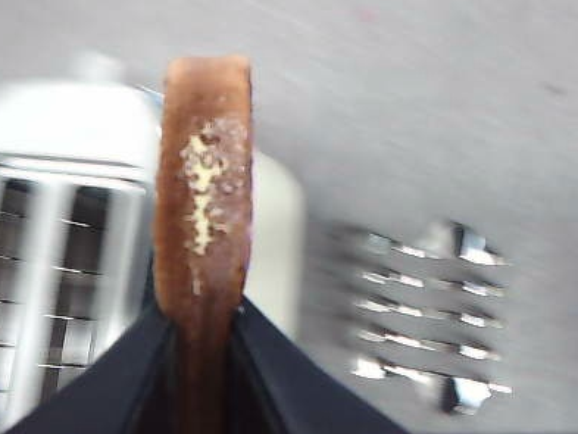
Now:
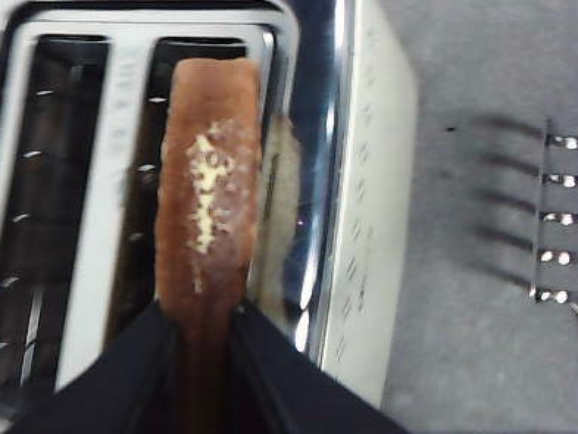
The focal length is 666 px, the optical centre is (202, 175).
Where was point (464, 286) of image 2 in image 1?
[337, 362]
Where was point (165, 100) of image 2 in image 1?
[77, 225]
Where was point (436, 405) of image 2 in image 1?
out of view
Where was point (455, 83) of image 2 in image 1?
[334, 200]
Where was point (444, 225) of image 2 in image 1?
[325, 313]
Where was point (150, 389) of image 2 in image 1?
on the gripper
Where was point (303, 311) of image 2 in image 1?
hidden
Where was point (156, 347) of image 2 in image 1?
on the gripper
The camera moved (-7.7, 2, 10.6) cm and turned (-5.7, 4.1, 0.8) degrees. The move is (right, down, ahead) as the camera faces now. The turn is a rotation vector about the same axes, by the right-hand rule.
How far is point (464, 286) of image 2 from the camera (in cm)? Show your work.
Match in image 1: (337, 362)
Lens distortion: small
With the camera's turn undone = (337, 362) rotated by (5.7, -4.1, -0.8) degrees = (288, 289)
Parallax in x = 288 - 464 = -176 px
Pixels from centre = 288 - 202 = 86 px
Depth = (focal length · move right - pixels from centre · move ahead) / parallax = (666 · (-7.7) - 86 · 10.6) / (-176) = (-5128.2 - 911.6) / (-176) = -6039.8 / (-176) = 34.3 cm
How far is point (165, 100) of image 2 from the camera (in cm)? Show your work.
Match in image 1: (77, 225)
Lens distortion: small
With the camera's turn undone = (77, 225) rotated by (5.7, -4.1, -0.8) degrees = (28, 161)
Parallax in x = 28 - 165 = -137 px
Pixels from centre = 28 - 202 = -174 px
Depth = (focal length · move right - pixels from centre · move ahead) / parallax = (666 · (-7.7) - (-174) · 10.6) / (-137) = (-5128.2 - (-1844.4)) / (-137) = -3283.8 / (-137) = 24.0 cm
